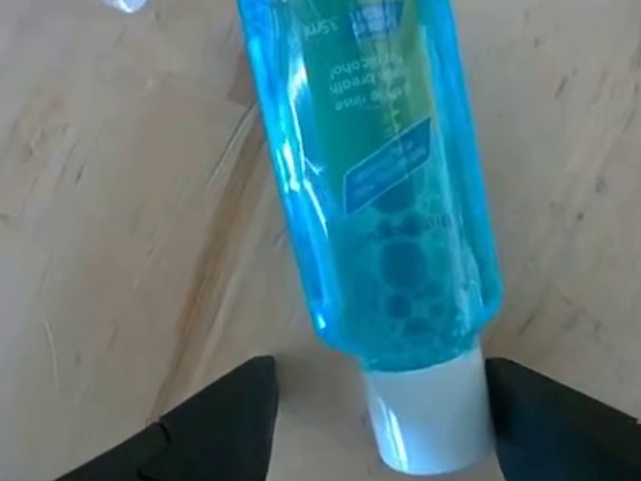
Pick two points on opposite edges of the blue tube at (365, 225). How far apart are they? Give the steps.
Actual span ~ 3.6 cm
Edges: (290, 239), (486, 204)
Span in the image = sqrt((486 - 290)**2 + (239 - 204)**2) = 199 px
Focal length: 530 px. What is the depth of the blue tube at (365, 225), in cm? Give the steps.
Distance = focal length * actual span / span in the image = 530 * 3.6 / 199 = 9.6 cm
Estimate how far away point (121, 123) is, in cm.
11.6
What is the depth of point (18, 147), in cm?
11.5
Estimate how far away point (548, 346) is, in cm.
12.9
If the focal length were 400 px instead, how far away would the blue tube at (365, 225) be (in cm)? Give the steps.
Distance = focal length * actual span / span in the image = 400 * 3.6 / 199 = 7.2 cm
